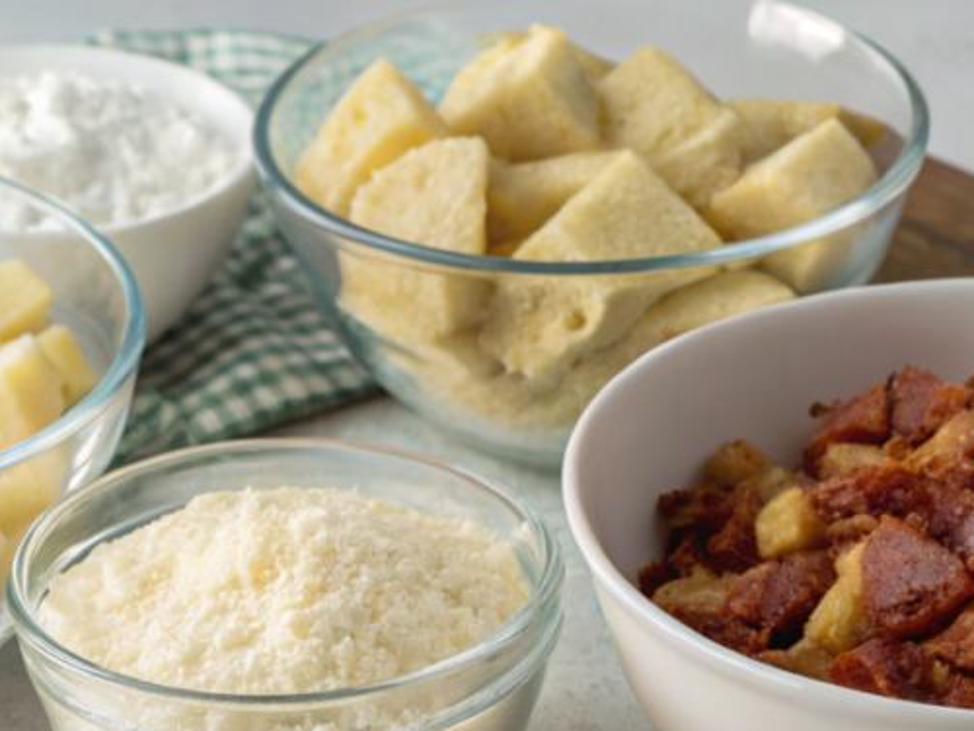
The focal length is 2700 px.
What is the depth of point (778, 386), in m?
0.71
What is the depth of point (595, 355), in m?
0.76
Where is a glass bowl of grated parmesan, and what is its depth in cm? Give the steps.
Position in the image: (289, 659)
Endpoints: (26, 659), (544, 663)
Apparent span = sqrt((544 - 26)**2 + (663 - 659)**2) = 518 px
Physical span ~ 11.7 cm
Depth = focal length * physical span / apparent span = 2700 * 11.7 / 518 = 61.0 cm
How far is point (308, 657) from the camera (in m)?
0.59
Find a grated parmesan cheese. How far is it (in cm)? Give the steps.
Position in the image: (287, 595)
Endpoints: (39, 611), (523, 579)
Apparent span = sqrt((523 - 39)**2 + (611 - 579)**2) = 485 px
Physical span ~ 10.9 cm
Depth = focal length * physical span / apparent span = 2700 * 10.9 / 485 = 60.7 cm
